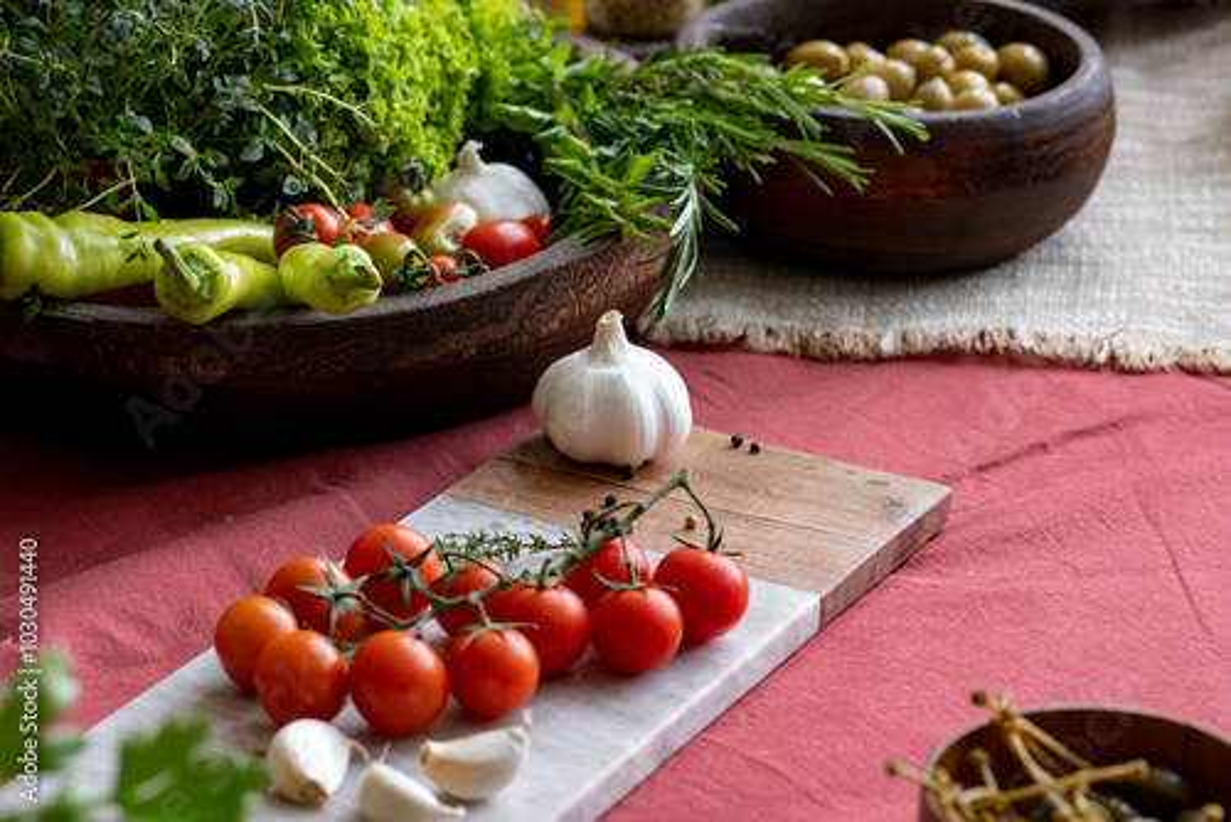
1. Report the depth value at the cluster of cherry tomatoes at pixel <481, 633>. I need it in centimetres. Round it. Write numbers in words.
Sixty-seven centimetres
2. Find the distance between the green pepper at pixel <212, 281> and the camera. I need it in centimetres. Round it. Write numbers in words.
Seventy-nine centimetres
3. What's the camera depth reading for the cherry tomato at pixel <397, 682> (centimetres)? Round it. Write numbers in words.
Sixty-six centimetres
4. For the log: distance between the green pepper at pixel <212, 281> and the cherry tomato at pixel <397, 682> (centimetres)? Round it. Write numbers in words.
Twenty centimetres
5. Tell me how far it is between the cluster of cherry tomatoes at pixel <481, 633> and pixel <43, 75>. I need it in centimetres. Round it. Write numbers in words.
Twenty-eight centimetres
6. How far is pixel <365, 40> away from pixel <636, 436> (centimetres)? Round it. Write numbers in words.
Twenty-one centimetres
